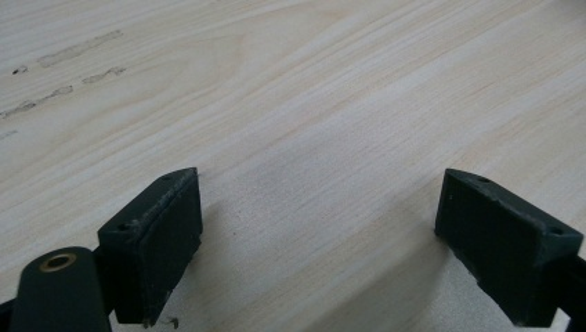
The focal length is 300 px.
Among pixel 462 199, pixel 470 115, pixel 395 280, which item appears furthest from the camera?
pixel 470 115

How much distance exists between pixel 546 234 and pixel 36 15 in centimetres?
28.0

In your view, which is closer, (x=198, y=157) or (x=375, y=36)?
(x=198, y=157)

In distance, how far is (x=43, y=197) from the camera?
140 mm

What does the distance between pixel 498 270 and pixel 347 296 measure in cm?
5.9

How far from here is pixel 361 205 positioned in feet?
0.452

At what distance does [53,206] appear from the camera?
128 mm

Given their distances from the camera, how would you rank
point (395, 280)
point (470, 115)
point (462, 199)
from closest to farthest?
1. point (462, 199)
2. point (395, 280)
3. point (470, 115)

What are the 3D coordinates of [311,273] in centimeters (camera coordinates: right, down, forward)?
(0.8, 4.5, 12.5)

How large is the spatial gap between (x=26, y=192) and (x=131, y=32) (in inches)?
4.41

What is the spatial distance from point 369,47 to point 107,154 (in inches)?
6.23

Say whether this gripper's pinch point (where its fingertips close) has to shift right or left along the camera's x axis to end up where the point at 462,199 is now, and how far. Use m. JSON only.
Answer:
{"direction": "right", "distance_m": 0.042}

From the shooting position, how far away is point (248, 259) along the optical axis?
0.419ft

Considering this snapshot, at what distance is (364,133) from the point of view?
15.5 cm

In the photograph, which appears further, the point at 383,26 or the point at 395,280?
the point at 383,26

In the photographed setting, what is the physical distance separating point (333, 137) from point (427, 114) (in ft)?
0.174

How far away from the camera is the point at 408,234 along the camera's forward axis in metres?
0.119

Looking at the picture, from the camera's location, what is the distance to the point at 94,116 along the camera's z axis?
160 millimetres

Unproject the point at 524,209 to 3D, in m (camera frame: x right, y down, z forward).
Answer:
(0.058, 0.011, 0.074)

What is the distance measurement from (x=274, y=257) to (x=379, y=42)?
142 millimetres

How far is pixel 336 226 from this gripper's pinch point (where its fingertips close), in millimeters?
30

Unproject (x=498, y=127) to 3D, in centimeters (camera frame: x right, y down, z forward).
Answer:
(10.7, -2.0, 15.5)

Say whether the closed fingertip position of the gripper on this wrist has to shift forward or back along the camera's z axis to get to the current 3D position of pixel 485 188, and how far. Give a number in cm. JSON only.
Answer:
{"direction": "back", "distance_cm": 2.8}

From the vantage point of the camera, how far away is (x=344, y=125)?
15.7 cm

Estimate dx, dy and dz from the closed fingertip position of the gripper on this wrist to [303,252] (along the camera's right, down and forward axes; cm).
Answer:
(-0.5, 3.0, 1.5)

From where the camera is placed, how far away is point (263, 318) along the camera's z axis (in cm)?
11.8
